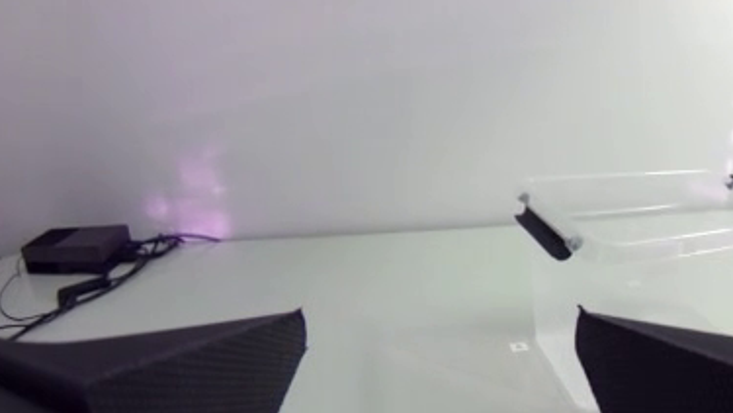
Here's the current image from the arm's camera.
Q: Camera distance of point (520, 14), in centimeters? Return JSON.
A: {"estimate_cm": 70}
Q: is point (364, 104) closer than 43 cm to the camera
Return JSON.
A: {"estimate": false}
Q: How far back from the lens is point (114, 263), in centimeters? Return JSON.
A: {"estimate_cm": 74}
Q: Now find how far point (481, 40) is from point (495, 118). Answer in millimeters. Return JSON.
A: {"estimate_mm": 143}
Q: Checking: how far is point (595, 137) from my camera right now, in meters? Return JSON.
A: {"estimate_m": 0.76}
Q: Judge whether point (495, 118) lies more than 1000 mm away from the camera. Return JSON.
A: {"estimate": false}
